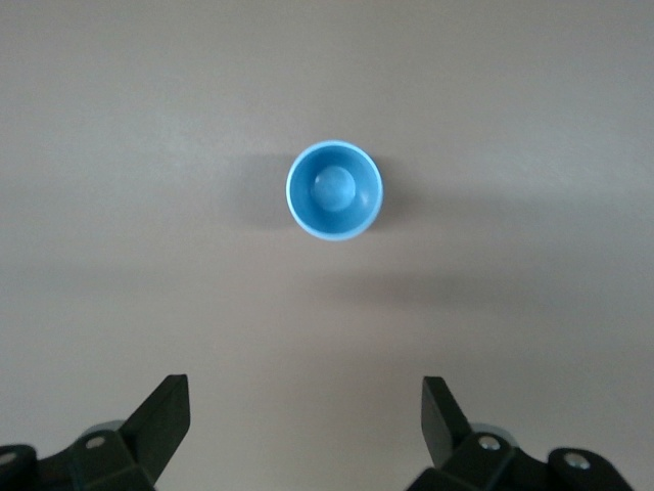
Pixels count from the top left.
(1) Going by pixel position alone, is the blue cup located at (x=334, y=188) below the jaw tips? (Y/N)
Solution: N.
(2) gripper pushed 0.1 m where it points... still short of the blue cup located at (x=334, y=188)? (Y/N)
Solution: Y
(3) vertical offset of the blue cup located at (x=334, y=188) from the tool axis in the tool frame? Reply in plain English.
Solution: In the tool frame, the vertical correction needed to align with the blue cup located at (x=334, y=188) is 0.104 m up.
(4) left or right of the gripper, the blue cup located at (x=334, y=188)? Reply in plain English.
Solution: The blue cup located at (x=334, y=188) lies to the gripper's right.
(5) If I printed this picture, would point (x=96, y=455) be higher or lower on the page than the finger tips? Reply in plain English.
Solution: Point (x=96, y=455) is lower in the picture.
